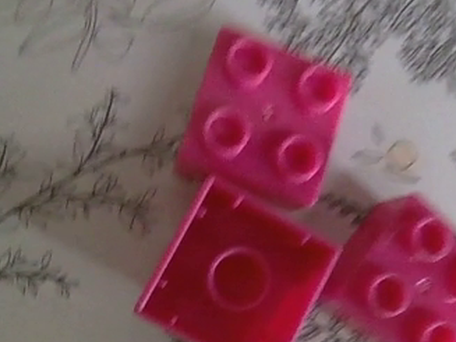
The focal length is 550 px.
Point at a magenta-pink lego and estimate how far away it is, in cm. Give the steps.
Pixel: (268, 110)
Edge pixels: (197, 98), (333, 142)
Apparent size = sqrt((333 - 197)^2 + (142 - 98)^2) = 143 px
Real size: about 3.1 cm
Depth = focal length * real size / apparent size = 550 * 3.1 / 143 = 11.9 cm
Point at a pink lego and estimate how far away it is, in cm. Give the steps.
Pixel: (407, 282)
Edge pixels: (373, 334), (453, 232)
Apparent size = sqrt((453 - 373)^2 + (334 - 232)^2) = 130 px
Real size: about 2.9 cm
Depth = focal length * real size / apparent size = 550 * 2.9 / 130 = 12.3 cm
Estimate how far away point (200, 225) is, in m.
0.11
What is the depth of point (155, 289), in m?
0.11
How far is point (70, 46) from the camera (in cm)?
12.8
